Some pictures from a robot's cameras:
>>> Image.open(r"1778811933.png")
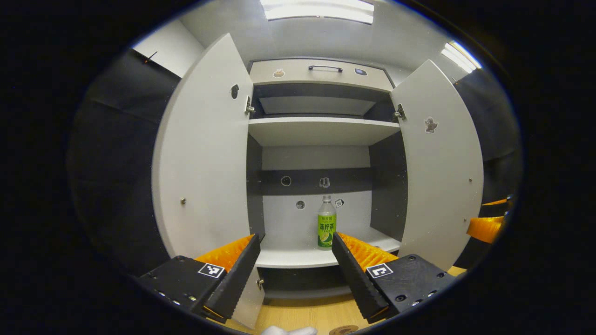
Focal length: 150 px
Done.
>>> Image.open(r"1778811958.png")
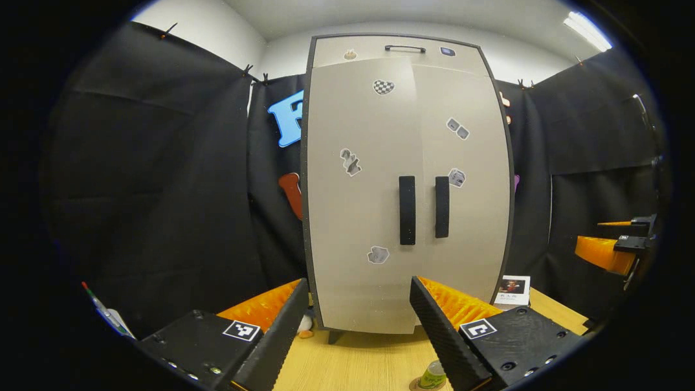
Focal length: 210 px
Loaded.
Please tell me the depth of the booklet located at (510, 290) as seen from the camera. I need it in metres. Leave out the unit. 0.544
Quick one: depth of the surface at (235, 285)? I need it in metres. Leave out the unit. 0.898
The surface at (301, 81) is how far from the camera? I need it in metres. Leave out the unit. 1.049
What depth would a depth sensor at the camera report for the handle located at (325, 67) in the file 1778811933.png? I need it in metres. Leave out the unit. 0.384
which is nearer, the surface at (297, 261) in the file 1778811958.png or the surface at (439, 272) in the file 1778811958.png surface at (439, 272) in the file 1778811958.png
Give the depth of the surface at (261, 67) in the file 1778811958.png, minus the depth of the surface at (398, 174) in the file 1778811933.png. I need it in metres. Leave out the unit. 0.991
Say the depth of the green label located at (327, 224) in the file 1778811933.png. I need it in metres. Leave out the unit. 0.429
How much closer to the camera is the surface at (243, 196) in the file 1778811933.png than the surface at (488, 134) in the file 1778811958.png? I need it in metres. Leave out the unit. 0.067
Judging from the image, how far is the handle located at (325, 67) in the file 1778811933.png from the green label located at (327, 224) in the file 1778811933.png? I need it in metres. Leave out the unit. 0.588
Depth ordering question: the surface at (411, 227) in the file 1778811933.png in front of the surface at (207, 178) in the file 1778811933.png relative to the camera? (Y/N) N.
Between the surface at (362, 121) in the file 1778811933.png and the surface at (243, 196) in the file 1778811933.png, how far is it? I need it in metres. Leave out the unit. 0.392
